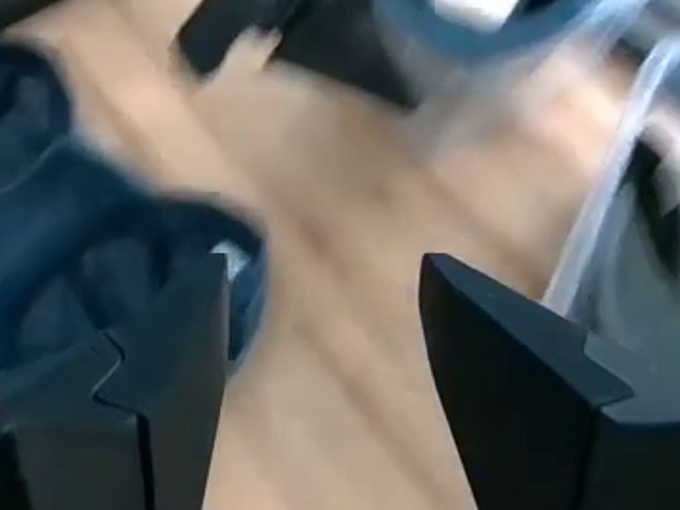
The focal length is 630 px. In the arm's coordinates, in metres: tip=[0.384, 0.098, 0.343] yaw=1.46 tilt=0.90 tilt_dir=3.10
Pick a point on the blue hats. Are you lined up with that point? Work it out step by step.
Blue hats: at (52, 240)
Where the gripper would land, going straight down: (340, 487)
Offset right in the image ≈ -0.213 m
Offset up in the image ≈ 0.170 m
Image right, in the arm's axes = (cos(yaw), sin(yaw)) = (cos(1.46), sin(1.46)) = (0.111, 0.994)
Image up, in the arm's axes = (-sin(yaw), cos(yaw)) = (-0.994, 0.111)
Move = offset right · image right + offset up · image up = -0.213 · (0.111, 0.994) + 0.170 · (-0.994, 0.111) = (-0.193, -0.193) m
Target = tip + move = (0.384, 0.098) + (-0.193, -0.193) = (0.191, -0.095) m
Distance to move = √((-0.193)² + (-0.193)²) = 0.273 m
Lined up (within 0.02 m)? 0.273 ≥ 0.02, so no
